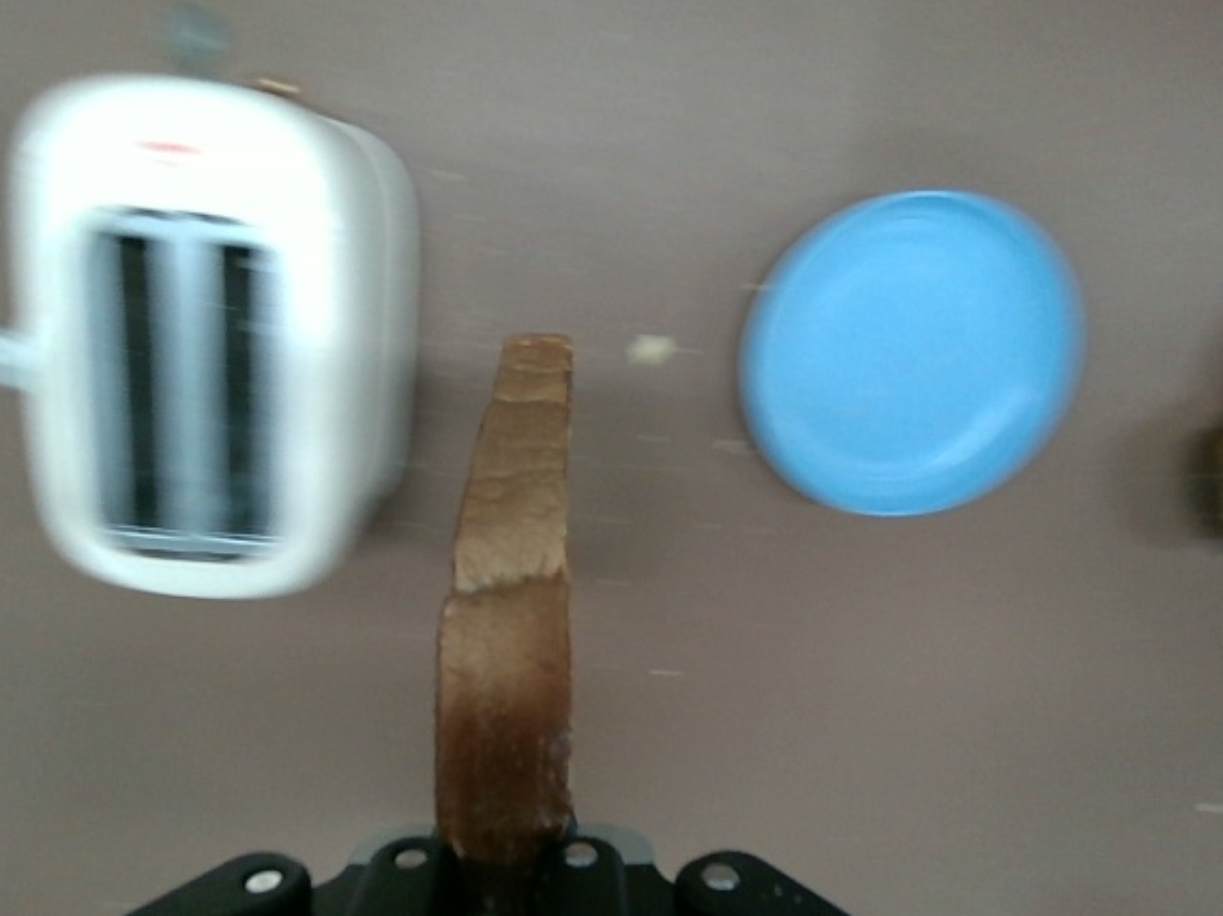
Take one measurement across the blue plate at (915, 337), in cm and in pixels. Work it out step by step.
Actual span: about 19.8 cm
Opposite edges: (911, 194), (911, 513)
Apparent span = 513 - 194 = 319 px
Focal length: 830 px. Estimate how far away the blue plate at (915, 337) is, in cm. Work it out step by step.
Distance from the camera = focal length * actual span / apparent span = 830 * 19.8 / 319 = 51.5 cm
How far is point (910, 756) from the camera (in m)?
0.61
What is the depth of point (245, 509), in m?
0.37
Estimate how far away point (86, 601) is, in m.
0.55
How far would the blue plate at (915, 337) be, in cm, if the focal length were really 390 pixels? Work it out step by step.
Distance from the camera = focal length * actual span / apparent span = 390 * 19.8 / 319 = 24.2 cm
